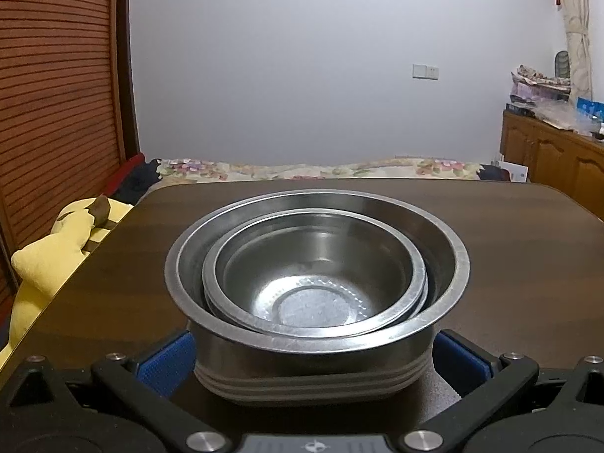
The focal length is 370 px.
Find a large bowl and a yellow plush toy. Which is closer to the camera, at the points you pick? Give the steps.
Large bowl: pixel (302, 272), depth ≈ 25.5 cm
Yellow plush toy: pixel (46, 263), depth ≈ 42.7 cm
Comparison: 25.5 < 42.7
Closer: large bowl
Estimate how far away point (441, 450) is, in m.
0.060
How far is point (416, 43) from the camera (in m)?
1.943
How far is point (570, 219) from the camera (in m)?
0.440
